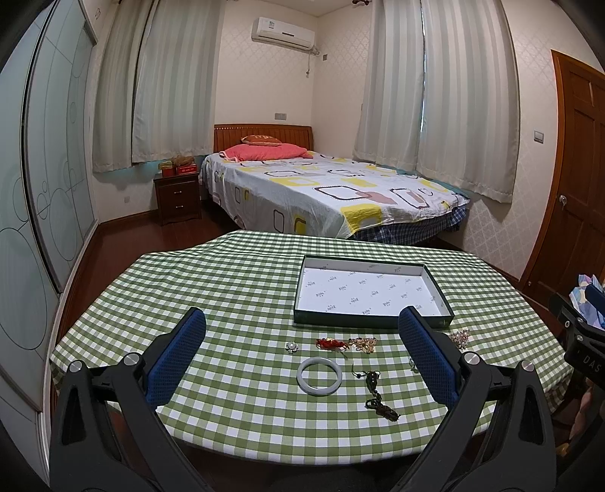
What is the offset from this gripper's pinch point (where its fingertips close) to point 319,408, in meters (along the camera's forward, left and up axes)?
(0.134, -0.023, -0.193)

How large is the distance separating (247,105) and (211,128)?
58.5 cm

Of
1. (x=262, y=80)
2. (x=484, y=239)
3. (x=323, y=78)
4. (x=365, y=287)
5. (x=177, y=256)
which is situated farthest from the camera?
(x=323, y=78)

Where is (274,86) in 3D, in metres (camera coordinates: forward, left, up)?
(2.451, 0.361, 1.987)

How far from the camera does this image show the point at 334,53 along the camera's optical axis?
2.258m

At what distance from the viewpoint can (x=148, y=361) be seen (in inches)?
2.59

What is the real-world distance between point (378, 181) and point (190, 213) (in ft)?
5.805

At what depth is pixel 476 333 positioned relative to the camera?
1.233 ft

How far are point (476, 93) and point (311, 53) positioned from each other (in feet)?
7.667

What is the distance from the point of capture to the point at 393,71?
1.658 m

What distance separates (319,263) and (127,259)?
163.2 centimetres

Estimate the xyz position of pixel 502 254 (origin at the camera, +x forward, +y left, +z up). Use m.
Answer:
(1.383, -1.626, -0.080)

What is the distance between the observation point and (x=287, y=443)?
213mm

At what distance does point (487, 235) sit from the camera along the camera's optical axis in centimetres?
147.3

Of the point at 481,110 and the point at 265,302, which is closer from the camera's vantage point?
the point at 265,302

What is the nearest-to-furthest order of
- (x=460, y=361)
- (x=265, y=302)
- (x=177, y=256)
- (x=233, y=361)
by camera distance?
(x=460, y=361), (x=233, y=361), (x=265, y=302), (x=177, y=256)

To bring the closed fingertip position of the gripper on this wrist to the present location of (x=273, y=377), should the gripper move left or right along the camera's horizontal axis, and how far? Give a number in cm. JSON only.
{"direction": "left", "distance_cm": 4.5}

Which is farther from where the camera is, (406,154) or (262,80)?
(262,80)

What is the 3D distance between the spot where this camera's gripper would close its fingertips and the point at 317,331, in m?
0.302

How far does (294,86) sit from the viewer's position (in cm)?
258.9

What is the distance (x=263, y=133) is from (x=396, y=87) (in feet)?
5.339

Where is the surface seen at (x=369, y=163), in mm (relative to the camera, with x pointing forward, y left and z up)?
(2299, -705, 852)

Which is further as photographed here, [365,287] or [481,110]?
[481,110]

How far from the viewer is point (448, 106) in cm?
138.7

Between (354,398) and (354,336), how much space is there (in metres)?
0.131

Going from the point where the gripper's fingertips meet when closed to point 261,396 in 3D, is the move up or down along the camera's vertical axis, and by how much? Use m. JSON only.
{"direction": "down", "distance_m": 0.182}

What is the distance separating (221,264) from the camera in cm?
58.6
